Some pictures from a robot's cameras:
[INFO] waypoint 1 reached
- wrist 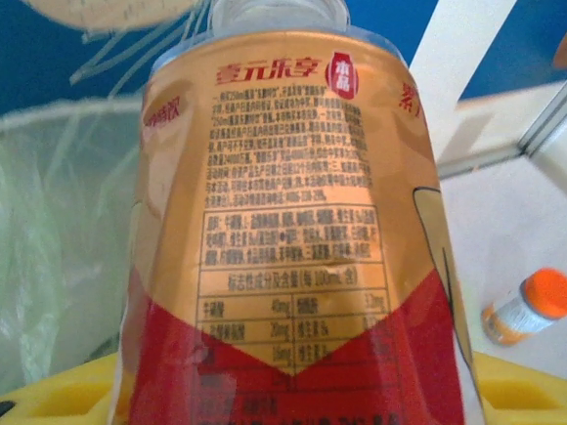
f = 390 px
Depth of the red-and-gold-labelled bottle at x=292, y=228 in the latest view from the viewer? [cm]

5.6 centimetres

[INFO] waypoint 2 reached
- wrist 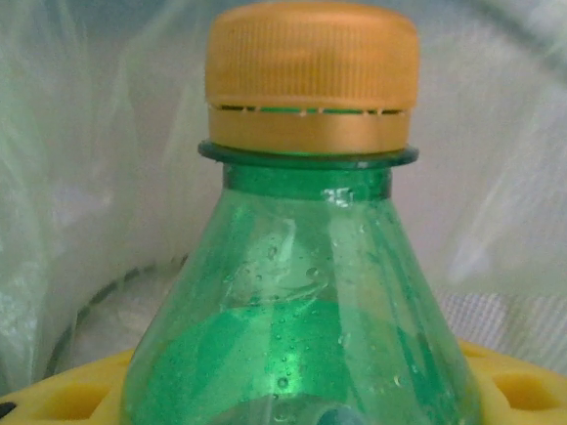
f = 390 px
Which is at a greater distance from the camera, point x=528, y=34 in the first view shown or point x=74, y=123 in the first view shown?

point x=528, y=34 in the first view shown

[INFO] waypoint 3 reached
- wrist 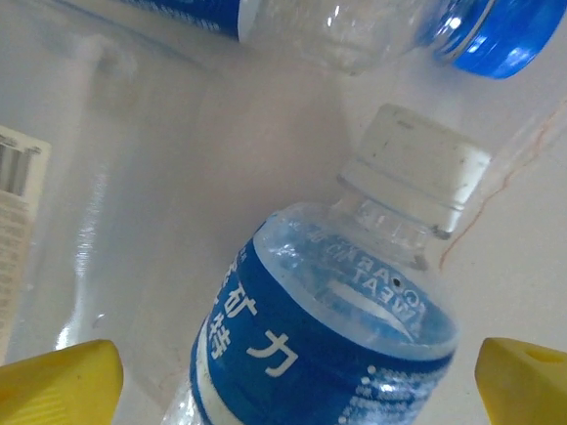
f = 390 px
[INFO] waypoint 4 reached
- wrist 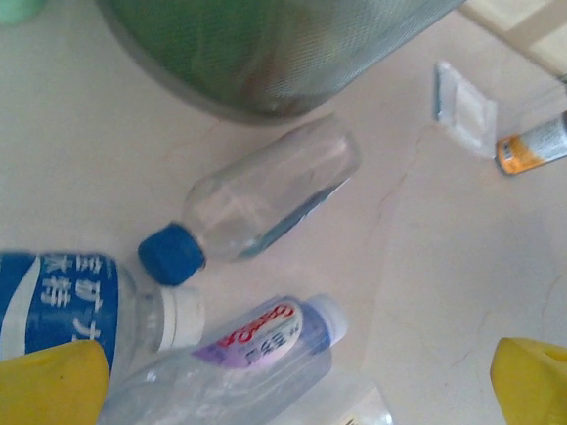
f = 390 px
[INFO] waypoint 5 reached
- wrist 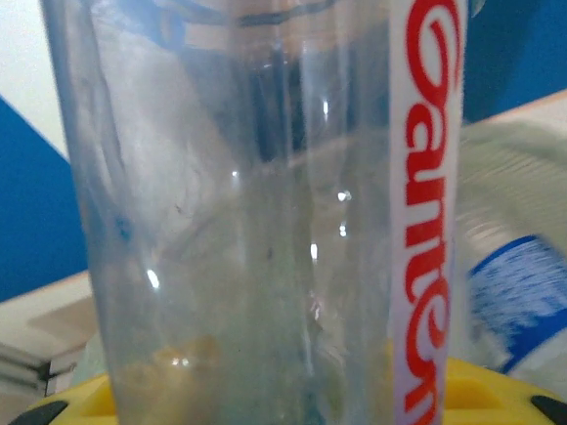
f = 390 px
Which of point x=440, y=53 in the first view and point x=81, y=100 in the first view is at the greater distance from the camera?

point x=440, y=53 in the first view

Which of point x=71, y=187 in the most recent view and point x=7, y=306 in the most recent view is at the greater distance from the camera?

point x=7, y=306 in the most recent view

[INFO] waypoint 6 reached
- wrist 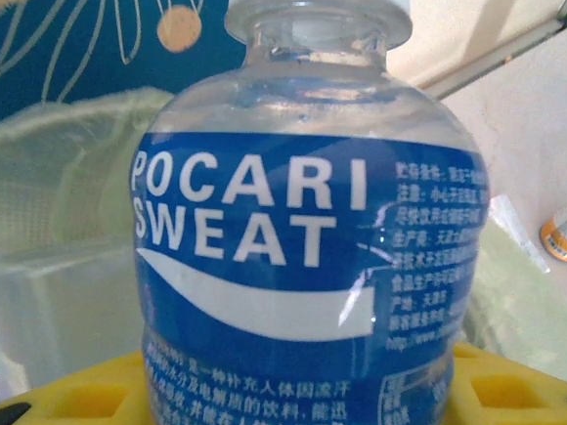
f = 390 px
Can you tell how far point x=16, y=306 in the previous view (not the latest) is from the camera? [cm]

43.9 centimetres

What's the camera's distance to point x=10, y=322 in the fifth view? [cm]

45.7 centimetres

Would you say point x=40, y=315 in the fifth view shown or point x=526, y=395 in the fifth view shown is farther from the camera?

point x=40, y=315 in the fifth view shown

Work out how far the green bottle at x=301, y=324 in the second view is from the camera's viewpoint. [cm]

6.0 centimetres

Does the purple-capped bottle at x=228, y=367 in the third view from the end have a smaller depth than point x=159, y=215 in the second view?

yes

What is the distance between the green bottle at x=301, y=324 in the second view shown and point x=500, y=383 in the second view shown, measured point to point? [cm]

4.0 centimetres

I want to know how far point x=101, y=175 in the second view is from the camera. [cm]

17.7 centimetres

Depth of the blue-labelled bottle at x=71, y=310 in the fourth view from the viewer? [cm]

14.7 centimetres

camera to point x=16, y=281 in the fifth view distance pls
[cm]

40.9 centimetres

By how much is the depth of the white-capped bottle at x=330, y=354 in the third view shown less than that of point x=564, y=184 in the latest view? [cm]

37.4 centimetres

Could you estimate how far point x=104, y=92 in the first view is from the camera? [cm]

32.3 centimetres

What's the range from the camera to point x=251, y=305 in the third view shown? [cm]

8.7 centimetres

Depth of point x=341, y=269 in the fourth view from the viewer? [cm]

30.4 centimetres

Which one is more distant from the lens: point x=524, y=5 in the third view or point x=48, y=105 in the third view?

point x=48, y=105 in the third view

